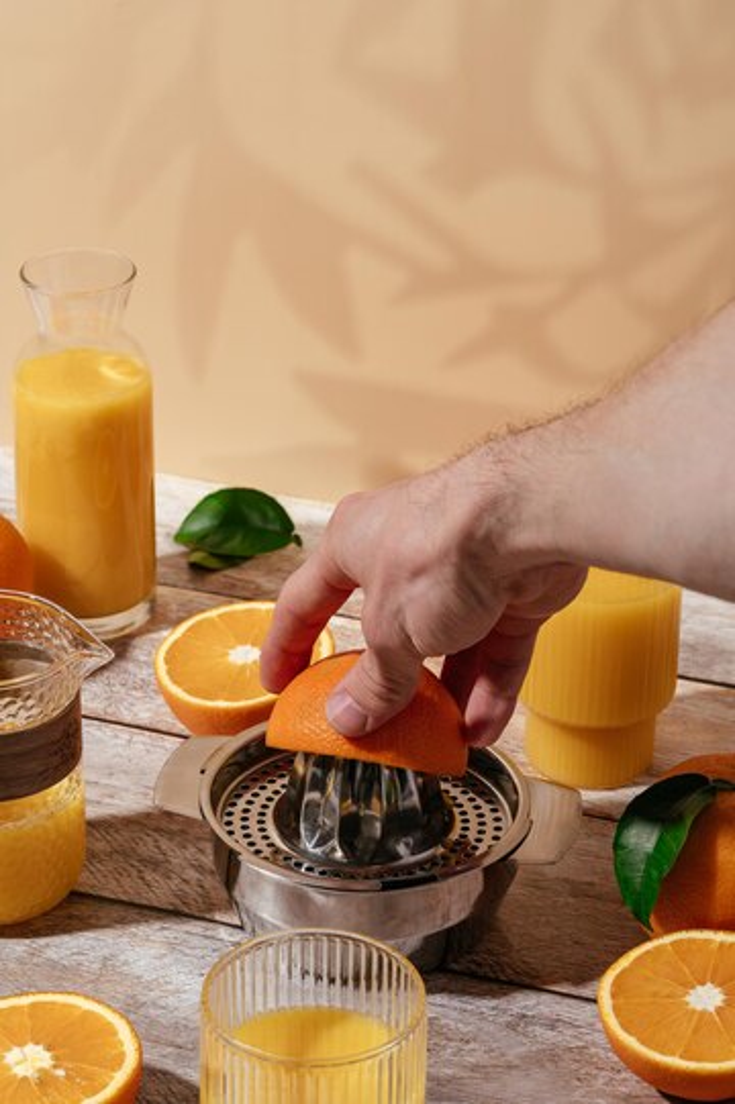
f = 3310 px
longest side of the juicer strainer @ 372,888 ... 0.5 feet
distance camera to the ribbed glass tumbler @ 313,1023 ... 3.9 feet
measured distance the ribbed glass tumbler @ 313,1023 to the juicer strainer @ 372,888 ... 0.2 feet
